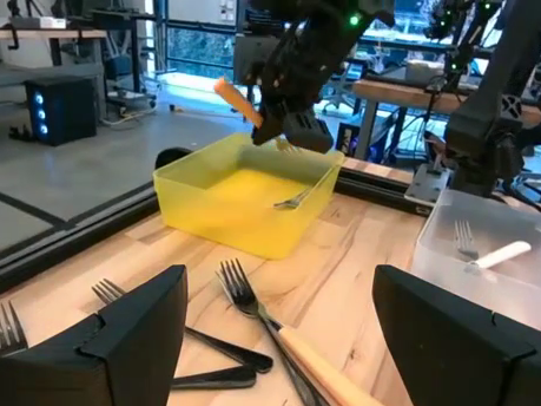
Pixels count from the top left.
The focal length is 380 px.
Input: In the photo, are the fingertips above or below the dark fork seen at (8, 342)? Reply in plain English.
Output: The fingertips appear above the dark fork seen at (8, 342) in the photo.
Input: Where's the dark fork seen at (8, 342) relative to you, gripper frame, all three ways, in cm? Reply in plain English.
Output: Estimate: 19.9 cm to the left, 14.1 cm down and 15.0 cm forward.
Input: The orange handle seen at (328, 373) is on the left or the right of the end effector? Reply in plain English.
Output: Right, I think.
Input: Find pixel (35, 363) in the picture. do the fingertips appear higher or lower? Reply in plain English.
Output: The fingertips are higher in the picture.
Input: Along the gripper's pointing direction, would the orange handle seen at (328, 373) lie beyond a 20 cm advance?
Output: No
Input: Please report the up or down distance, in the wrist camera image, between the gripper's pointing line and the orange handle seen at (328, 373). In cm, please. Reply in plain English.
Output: 15.4 cm down relative to the gripper axis.
